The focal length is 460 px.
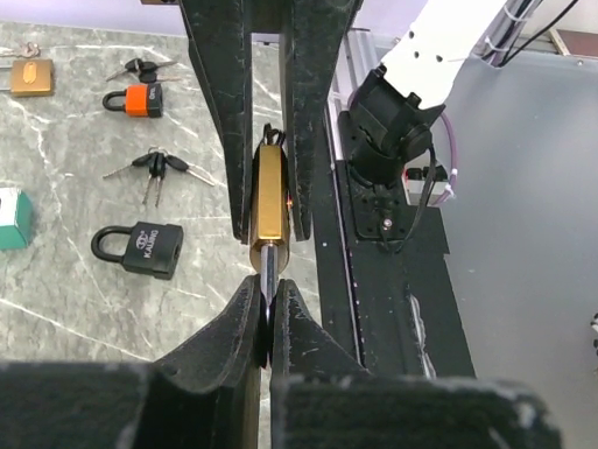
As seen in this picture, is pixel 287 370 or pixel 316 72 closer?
pixel 287 370

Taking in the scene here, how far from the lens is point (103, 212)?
0.493m

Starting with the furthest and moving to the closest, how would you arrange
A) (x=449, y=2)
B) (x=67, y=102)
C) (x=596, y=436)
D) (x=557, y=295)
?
1. (x=67, y=102)
2. (x=557, y=295)
3. (x=596, y=436)
4. (x=449, y=2)

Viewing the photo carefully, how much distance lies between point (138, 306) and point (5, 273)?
135 mm

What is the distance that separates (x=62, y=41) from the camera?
24.46 inches

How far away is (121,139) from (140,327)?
240 mm

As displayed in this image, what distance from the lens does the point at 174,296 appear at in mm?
457

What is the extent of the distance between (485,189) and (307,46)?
0.542 metres

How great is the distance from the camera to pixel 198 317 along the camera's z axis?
0.450 m

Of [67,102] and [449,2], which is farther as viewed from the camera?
[67,102]

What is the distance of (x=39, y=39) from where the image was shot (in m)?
0.616

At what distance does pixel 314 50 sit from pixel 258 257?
0.060 metres

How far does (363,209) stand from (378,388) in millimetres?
516

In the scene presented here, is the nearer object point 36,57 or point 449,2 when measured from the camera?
point 449,2

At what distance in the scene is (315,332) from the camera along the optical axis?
9.6cm

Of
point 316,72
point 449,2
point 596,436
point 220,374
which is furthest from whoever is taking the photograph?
point 596,436

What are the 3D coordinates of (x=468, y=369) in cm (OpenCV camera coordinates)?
(17.4, 14.9, 46.6)

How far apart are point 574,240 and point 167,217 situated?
1.655 ft

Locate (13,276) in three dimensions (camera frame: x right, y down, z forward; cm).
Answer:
(-28.1, 5.2, 43.9)

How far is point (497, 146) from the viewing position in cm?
65.1

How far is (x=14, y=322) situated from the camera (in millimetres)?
417

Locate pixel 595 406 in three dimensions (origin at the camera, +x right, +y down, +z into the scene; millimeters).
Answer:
(307, 188, 468)

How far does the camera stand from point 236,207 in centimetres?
14.4
